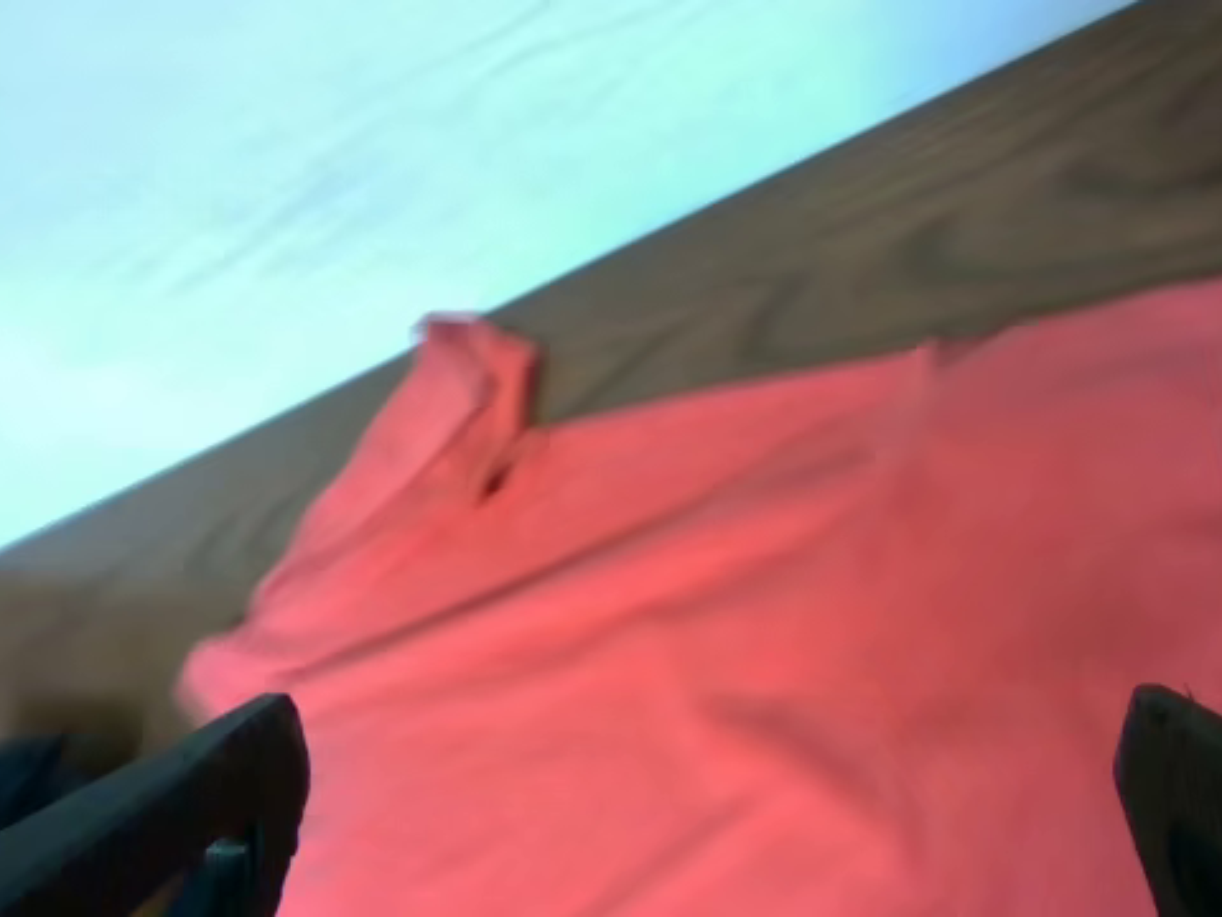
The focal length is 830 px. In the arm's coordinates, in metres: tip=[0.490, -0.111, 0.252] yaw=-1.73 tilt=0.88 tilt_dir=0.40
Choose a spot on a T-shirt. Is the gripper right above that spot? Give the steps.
T-shirt: at (709, 648)
Where the gripper would land: (1087, 716)
Offset right in the picture ≈ -0.167 m
Offset up in the picture ≈ 0.029 m
Picture right, in the arm's axes = (cos(yaw), sin(yaw)) = (cos(-1.73), sin(-1.73)) = (-0.159, -0.987)
Picture up, in the arm's axes = (-sin(yaw), cos(yaw)) = (0.987, -0.159)
Move = offset right × picture right + offset up × picture up = -0.167 × (-0.159, -0.987) + 0.029 × (0.987, -0.159) = (0.055, 0.160) m
Target = tip + move = (0.490, -0.111) + (0.055, 0.160) = (0.545, 0.049) m
Distance to move = √(0.055² + 0.160²) = 0.169 m
Lined up (within 0.02 m)? 0.169 ≥ 0.02, so no
